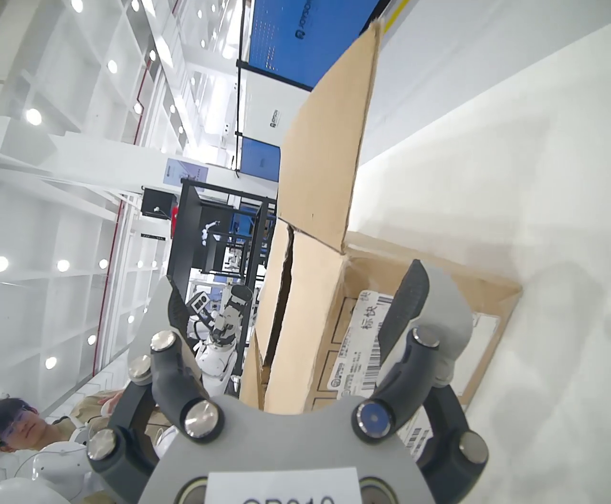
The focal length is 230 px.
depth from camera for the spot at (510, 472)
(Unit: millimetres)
152 millimetres
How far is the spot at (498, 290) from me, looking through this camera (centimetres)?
16.9 centimetres
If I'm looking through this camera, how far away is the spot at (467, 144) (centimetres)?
23.8 centimetres
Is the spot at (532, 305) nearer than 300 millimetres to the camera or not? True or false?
true
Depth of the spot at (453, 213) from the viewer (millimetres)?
246 millimetres
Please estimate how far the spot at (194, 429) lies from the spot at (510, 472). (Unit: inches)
9.5 inches
